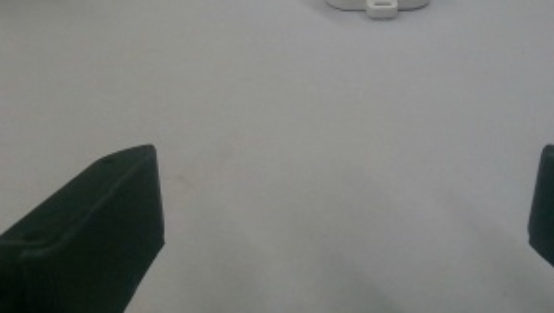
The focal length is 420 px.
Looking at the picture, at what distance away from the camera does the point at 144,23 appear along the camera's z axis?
256 millimetres

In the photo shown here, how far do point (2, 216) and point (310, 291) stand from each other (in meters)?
0.117

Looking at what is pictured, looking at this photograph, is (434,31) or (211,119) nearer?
(211,119)

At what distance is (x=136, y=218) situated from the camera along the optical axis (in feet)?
0.243

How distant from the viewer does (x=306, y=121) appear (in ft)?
0.618

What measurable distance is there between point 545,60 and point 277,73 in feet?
0.468

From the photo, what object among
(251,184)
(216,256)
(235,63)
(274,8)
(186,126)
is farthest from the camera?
(274,8)

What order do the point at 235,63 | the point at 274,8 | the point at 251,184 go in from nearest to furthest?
the point at 251,184 → the point at 235,63 → the point at 274,8

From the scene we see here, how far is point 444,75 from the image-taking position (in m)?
0.207

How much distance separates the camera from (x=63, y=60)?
0.758ft

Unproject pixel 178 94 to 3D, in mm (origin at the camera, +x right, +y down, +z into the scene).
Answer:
(-48, -31, 206)

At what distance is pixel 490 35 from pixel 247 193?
0.172 m

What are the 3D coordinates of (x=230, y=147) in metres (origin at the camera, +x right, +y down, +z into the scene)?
(-0.020, -0.004, 0.179)

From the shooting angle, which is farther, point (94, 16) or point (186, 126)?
point (94, 16)

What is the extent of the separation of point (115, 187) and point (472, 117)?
16.5 cm

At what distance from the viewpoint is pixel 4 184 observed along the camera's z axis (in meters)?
0.171

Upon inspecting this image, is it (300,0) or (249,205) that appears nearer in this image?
(249,205)

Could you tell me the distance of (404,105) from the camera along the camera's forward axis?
0.193 m

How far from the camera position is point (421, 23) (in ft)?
0.794

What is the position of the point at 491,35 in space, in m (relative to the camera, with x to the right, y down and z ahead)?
(0.124, -0.070, 0.229)

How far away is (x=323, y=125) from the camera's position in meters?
0.186

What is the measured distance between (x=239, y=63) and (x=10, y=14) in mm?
165

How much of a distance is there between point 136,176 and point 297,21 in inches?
7.83
